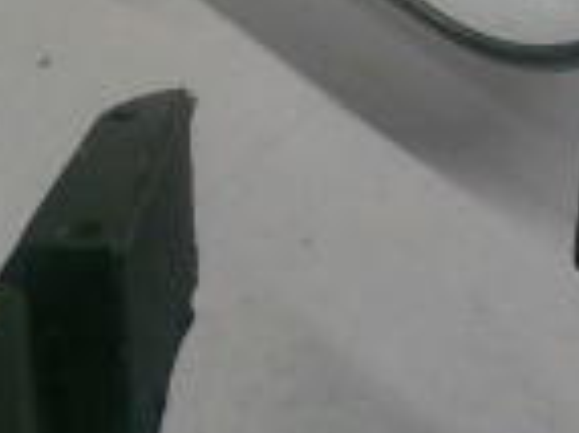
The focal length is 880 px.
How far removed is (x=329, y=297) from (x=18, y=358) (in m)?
0.099

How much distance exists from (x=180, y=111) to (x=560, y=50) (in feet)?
0.261

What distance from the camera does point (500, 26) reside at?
15.2cm

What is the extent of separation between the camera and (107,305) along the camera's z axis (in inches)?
2.87

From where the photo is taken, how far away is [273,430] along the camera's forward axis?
147mm

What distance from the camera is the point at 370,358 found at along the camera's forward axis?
0.505ft

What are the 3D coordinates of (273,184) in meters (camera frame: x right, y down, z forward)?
(-0.003, -0.007, 0.173)

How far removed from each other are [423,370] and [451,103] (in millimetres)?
60

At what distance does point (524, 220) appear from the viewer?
16.9 cm

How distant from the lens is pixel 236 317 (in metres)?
0.158

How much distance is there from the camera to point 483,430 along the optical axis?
14.7 cm

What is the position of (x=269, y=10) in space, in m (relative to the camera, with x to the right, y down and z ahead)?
(-0.005, -0.048, 0.199)

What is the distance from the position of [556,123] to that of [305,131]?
0.052 meters

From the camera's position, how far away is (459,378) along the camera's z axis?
5.99 inches

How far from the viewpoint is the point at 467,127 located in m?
0.181

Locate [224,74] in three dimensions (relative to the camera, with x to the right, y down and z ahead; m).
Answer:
(-0.014, -0.031, 0.188)
